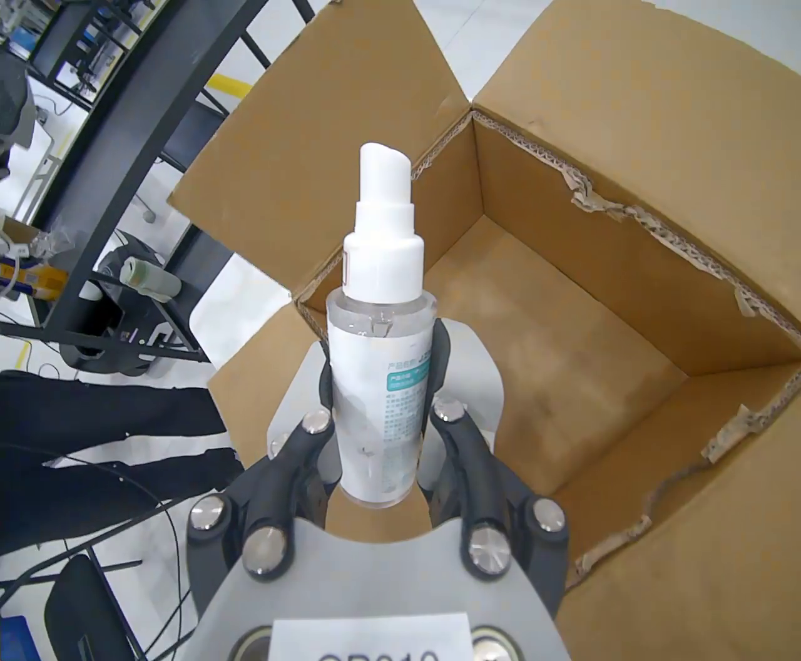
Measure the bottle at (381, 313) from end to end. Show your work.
True span ≈ 13.5 cm
Opposite edges: (381, 144), (381, 507)
Span in the image = 507 − 144 = 363 px
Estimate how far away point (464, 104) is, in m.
0.253
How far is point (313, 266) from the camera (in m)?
0.279
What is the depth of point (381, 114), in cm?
22.6
